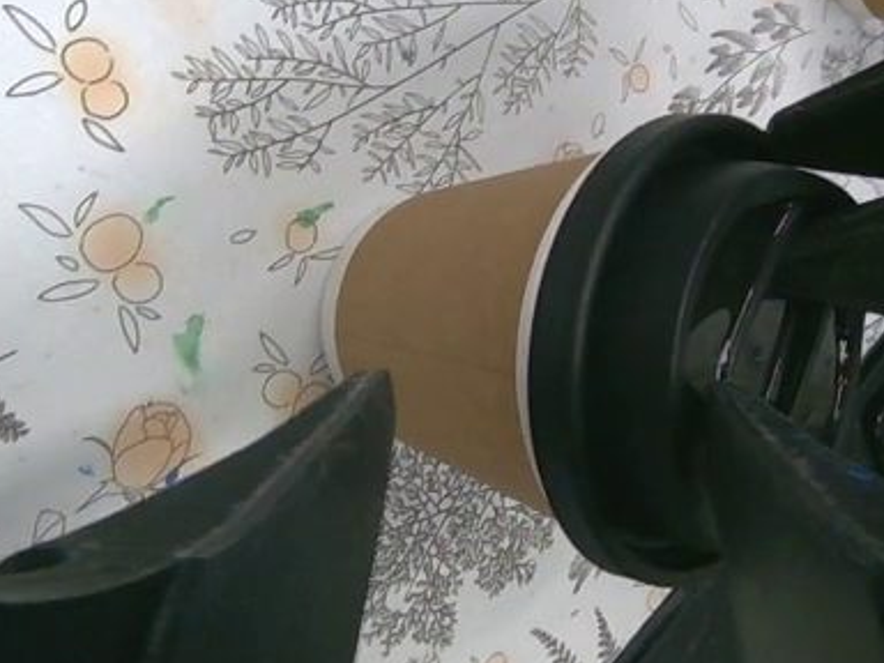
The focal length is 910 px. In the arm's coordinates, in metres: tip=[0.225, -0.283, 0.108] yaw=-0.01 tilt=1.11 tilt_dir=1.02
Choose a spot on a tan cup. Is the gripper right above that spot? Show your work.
Tan cup: at (436, 279)
Going straight down, the gripper lands at: (544, 398)
Gap right in the image ≈ 0.005 m (measured in the arm's xy plane; from this camera angle, the point appears left of the landing spot)
Gap up in the image ≈ 0.020 m
Image right, in the arm's axes = (cos(yaw), sin(yaw)) = (cos(-0.01), sin(-0.01)) = (1.000, -0.010)
Image up, in the arm's axes = (-sin(yaw), cos(yaw)) = (0.010, 1.000)
Move = gap right × image right + gap up × image up = 0.005 × (1.000, -0.010) + 0.020 × (0.010, 1.000) = (0.005, 0.020) m
Goal = tip + move = (0.225, -0.283) + (0.005, 0.020) = (0.230, -0.263) m
Distance to move = √(0.005² + 0.020²) = 0.021 m
Lined up (within 0.02 m)? 0.021 ≥ 0.02, so no
